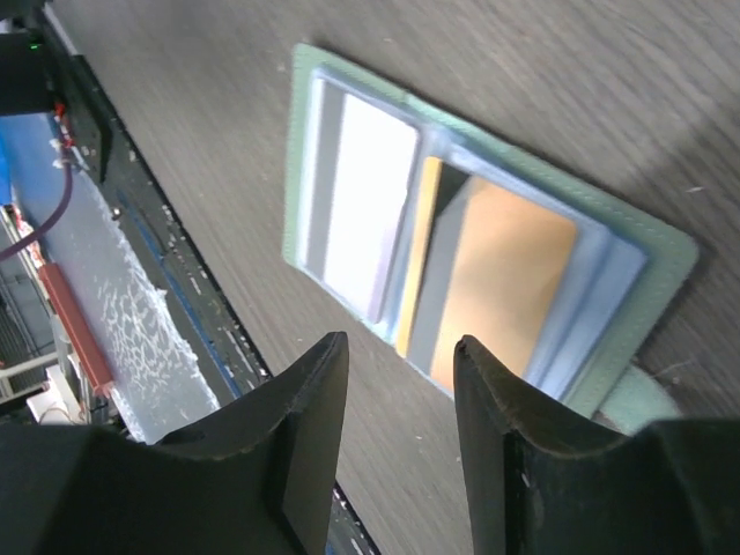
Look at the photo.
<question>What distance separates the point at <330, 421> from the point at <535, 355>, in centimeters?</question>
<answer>The distance of the point at <330, 421> from the point at <535, 355> is about 7.5 cm.</answer>
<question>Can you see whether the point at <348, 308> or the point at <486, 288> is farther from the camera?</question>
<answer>Depth comparison of the point at <348, 308> and the point at <486, 288>: the farther is the point at <348, 308>.</answer>
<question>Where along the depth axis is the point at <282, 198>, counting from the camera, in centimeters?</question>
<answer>The point at <282, 198> has a depth from the camera of 25.4 cm.</answer>
